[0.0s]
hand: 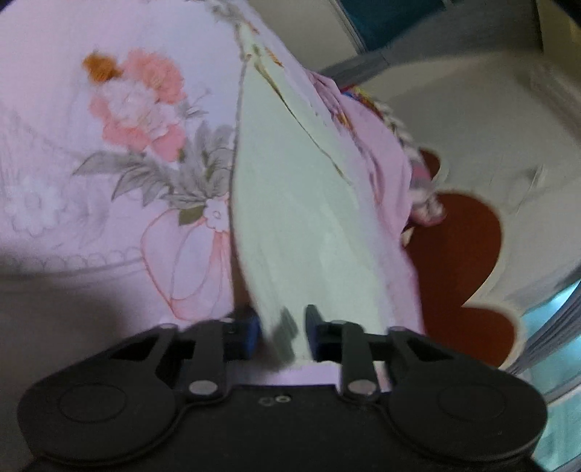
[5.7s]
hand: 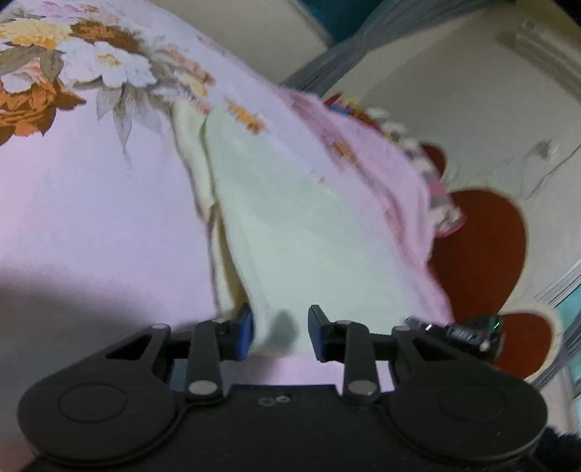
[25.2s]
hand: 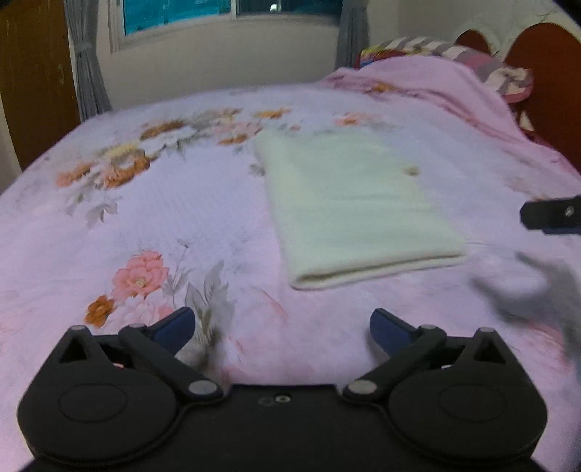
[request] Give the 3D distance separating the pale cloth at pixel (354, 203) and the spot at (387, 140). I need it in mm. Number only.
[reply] 250
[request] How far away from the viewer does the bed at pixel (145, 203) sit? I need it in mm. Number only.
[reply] 292
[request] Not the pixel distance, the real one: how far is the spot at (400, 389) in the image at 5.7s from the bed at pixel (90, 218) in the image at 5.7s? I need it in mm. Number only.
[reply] 148
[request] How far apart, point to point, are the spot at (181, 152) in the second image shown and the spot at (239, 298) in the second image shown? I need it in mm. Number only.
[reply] 133
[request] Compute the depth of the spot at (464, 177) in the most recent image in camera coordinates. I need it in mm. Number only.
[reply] 345
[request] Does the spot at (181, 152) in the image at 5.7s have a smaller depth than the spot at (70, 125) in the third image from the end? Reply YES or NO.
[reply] NO
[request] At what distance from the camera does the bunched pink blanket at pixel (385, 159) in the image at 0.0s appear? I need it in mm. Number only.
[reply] 917
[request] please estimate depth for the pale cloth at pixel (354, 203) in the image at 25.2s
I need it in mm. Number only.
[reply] 273
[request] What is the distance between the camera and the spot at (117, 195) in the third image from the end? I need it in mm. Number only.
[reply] 96
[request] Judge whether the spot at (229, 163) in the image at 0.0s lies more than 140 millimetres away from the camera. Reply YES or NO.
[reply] YES
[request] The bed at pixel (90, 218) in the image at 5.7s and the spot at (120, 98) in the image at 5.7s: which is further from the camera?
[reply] spot at (120, 98) in the image at 5.7s
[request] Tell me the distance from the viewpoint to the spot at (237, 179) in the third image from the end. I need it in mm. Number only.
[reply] 178
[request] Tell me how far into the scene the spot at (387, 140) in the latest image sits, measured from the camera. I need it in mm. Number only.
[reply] 440
